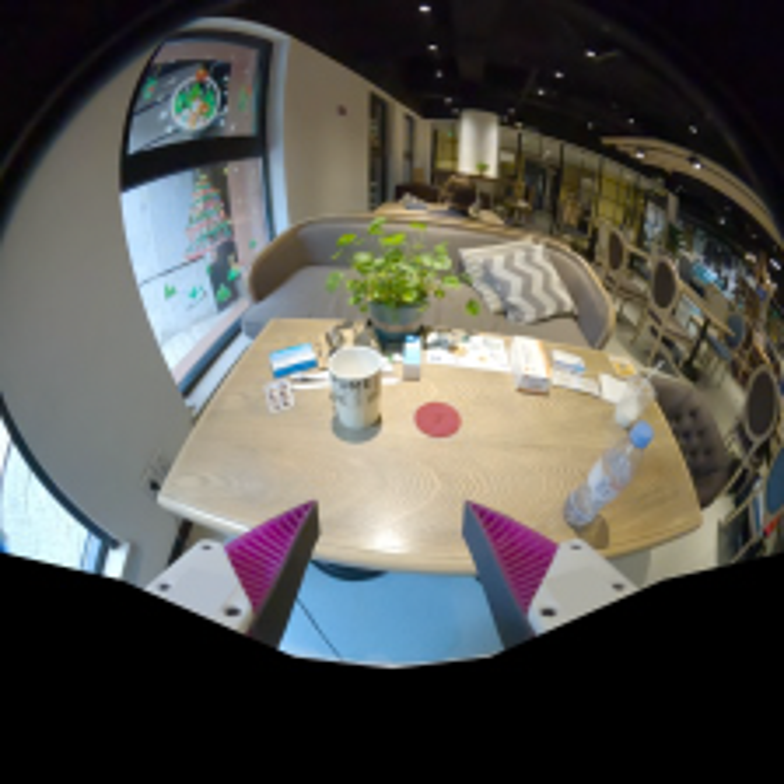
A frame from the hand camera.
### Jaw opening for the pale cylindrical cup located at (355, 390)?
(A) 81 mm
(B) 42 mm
(A) 81 mm

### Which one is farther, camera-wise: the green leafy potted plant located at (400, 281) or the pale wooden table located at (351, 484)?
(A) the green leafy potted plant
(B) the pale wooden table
(A) the green leafy potted plant

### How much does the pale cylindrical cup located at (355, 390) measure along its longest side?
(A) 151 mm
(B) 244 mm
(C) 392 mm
(A) 151 mm

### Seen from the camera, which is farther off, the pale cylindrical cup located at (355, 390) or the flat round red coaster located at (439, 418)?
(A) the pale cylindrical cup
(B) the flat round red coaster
(B) the flat round red coaster

